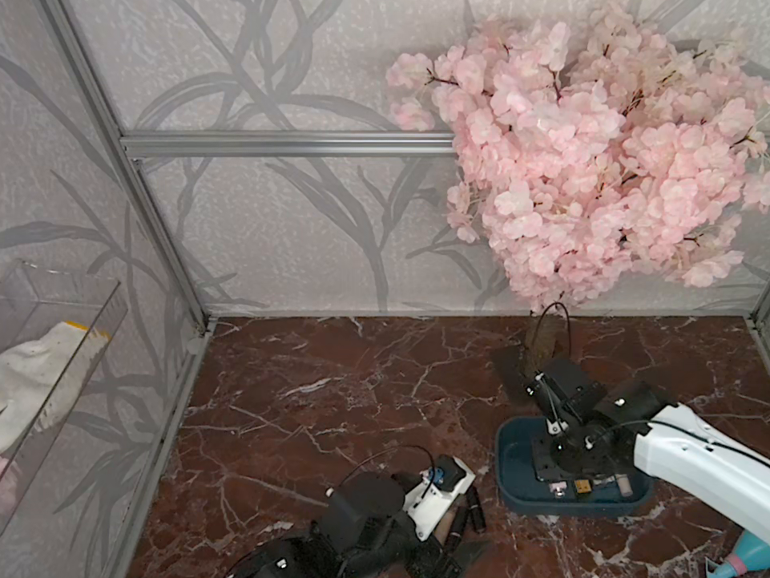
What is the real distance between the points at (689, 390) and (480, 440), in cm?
41.3
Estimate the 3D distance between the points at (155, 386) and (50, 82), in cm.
52.2
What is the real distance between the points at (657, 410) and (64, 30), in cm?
92.2
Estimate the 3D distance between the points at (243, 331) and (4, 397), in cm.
56.0
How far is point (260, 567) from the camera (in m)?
0.54
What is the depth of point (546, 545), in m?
0.92
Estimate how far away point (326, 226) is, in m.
1.11
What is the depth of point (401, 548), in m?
0.63
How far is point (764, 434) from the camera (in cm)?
105.3
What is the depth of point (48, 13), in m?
0.79
